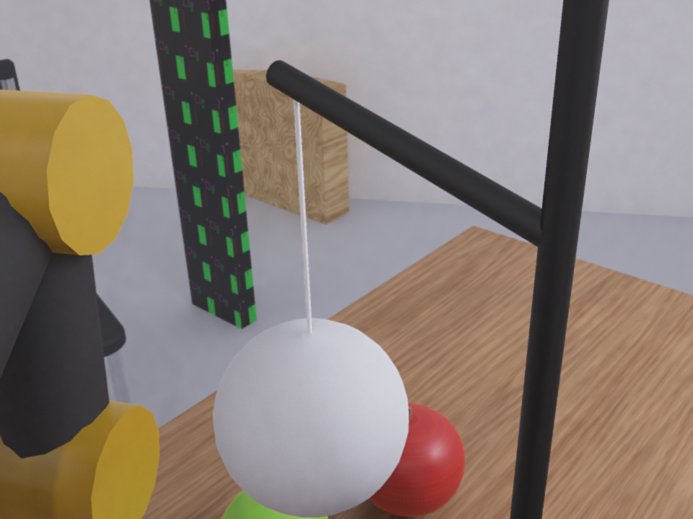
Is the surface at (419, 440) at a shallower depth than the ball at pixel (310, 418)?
nope
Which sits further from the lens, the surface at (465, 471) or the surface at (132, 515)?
Of the surface at (132, 515) and the surface at (465, 471), the more remote from the camera is the surface at (465, 471).
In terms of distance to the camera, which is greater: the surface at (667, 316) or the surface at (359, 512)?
Of the surface at (667, 316) and the surface at (359, 512), the one farther from the camera is the surface at (667, 316).
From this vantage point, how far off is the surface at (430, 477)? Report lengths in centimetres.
The surface at (430, 477) appears at a camera distance of 54.9 cm.
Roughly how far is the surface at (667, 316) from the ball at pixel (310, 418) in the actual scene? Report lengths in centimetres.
The vector from the surface at (667, 316) to the ball at pixel (310, 418) has a length of 67.2 cm.
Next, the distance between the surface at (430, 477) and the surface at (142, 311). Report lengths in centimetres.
The distance separating the surface at (430, 477) and the surface at (142, 311) is roughly 184.3 cm.
